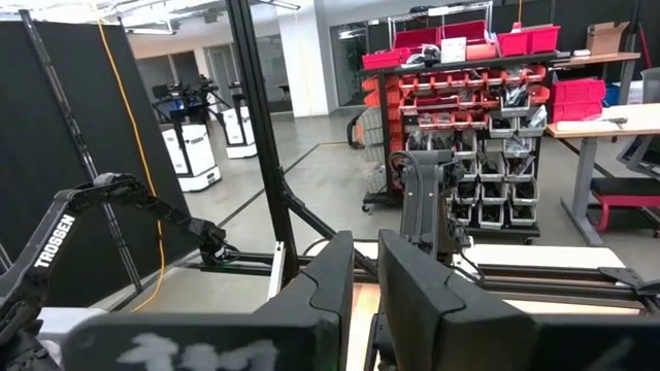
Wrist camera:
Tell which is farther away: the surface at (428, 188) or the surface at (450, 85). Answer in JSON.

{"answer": "surface at (450, 85)"}

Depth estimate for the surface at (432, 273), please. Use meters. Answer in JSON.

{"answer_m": 0.07}

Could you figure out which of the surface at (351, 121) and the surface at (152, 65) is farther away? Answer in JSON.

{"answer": "surface at (351, 121)"}

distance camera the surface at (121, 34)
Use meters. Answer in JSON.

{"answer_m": 2.17}

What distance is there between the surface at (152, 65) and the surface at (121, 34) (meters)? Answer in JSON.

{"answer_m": 2.81}

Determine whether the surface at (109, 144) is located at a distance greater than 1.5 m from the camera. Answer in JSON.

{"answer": true}

